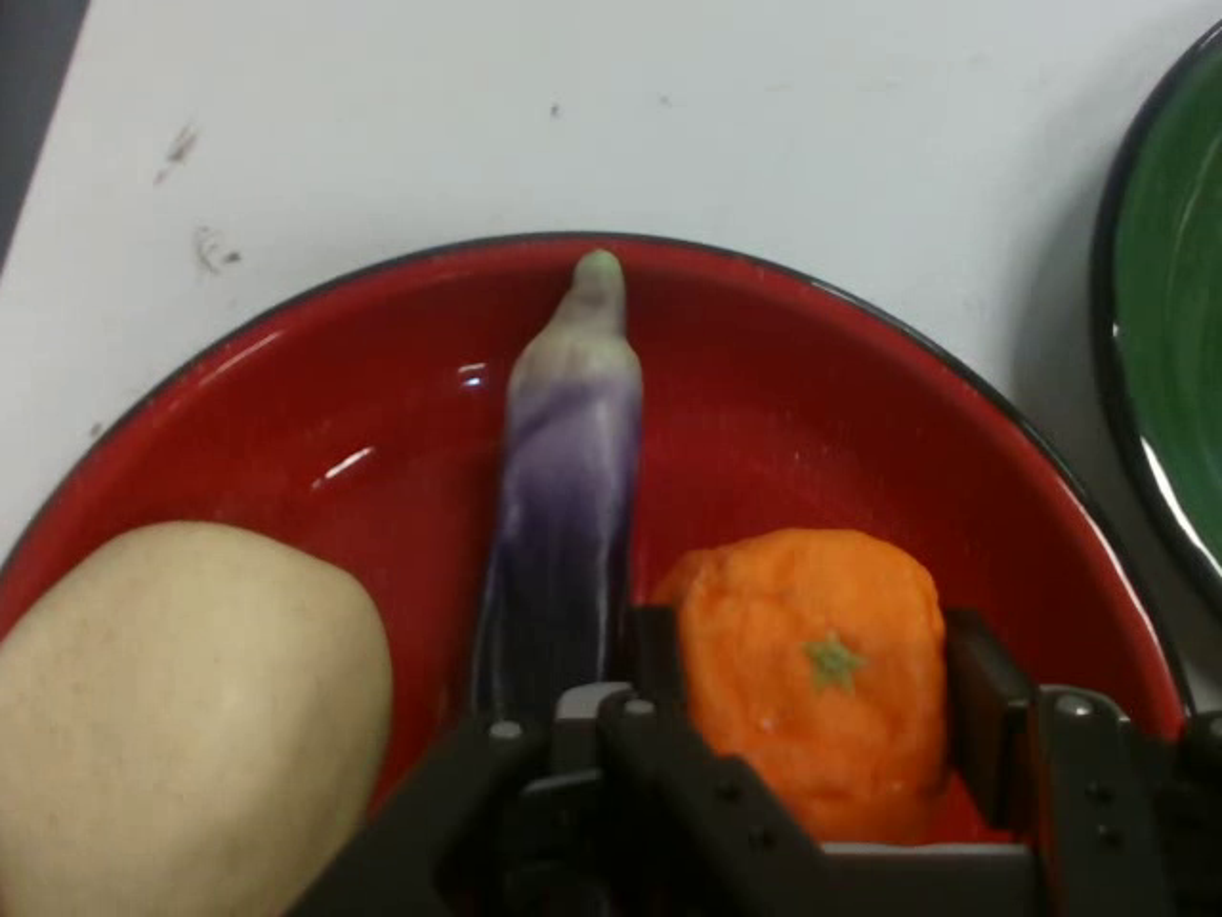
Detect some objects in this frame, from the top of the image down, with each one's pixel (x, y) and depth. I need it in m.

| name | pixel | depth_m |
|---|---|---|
| green bowl | [1158, 241] | 0.255 |
| red bowl | [356, 423] | 0.275 |
| purple eggplant | [554, 600] | 0.225 |
| beige potato | [195, 717] | 0.195 |

